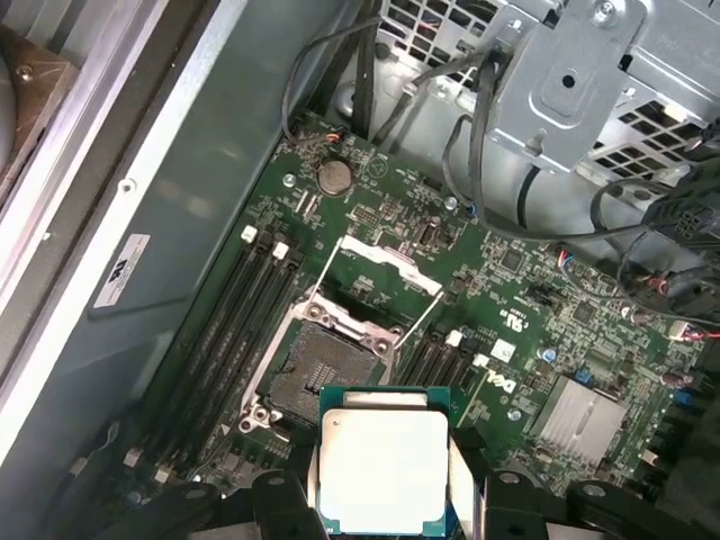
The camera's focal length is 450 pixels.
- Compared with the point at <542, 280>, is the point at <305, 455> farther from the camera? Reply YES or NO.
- NO.
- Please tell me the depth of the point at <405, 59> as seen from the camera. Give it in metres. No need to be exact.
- 0.29 metres.
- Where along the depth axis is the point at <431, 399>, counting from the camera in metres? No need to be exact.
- 0.15 metres.
